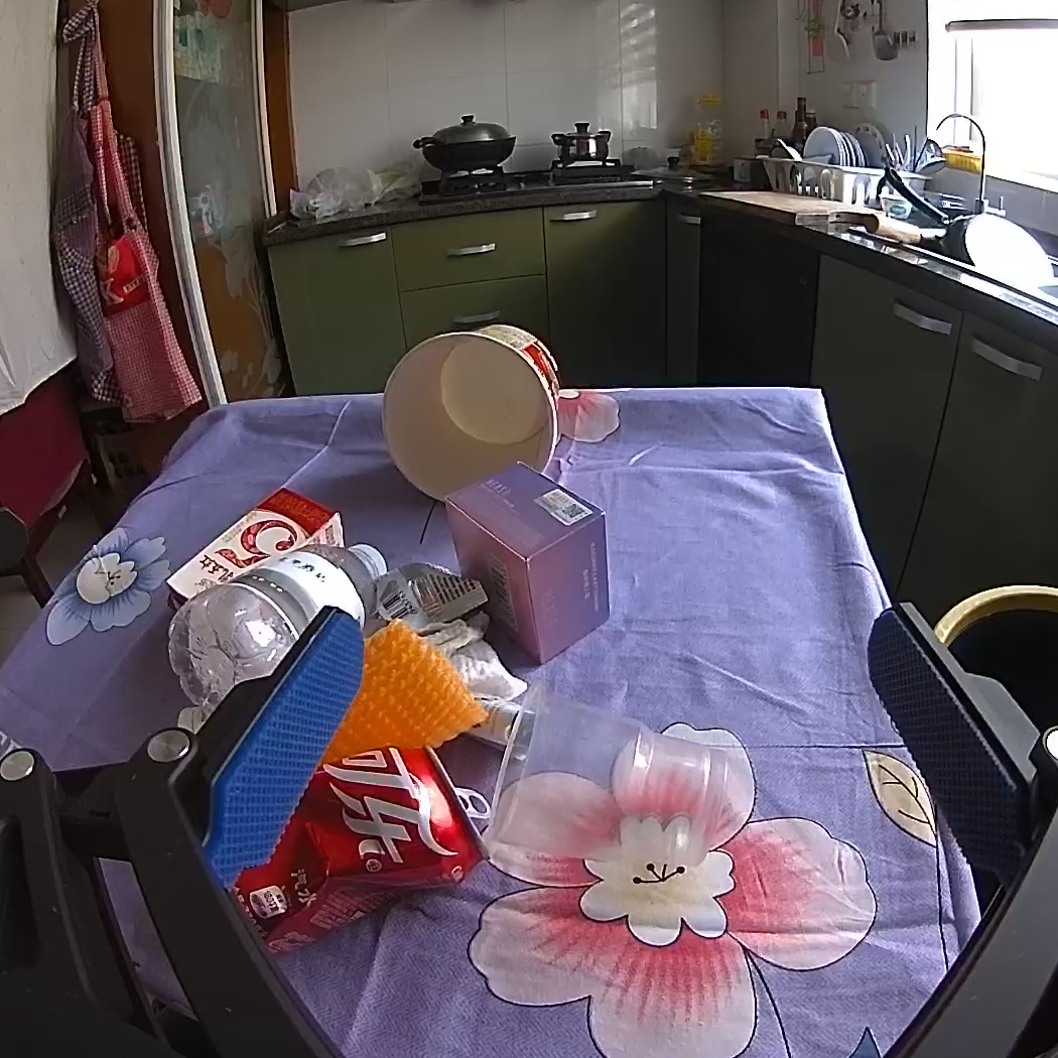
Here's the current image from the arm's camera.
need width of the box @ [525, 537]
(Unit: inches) Roughly 3.0 inches.
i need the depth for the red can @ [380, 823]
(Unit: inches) Approximately 6.9 inches.
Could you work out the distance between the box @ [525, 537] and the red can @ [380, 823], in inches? 6.3 inches
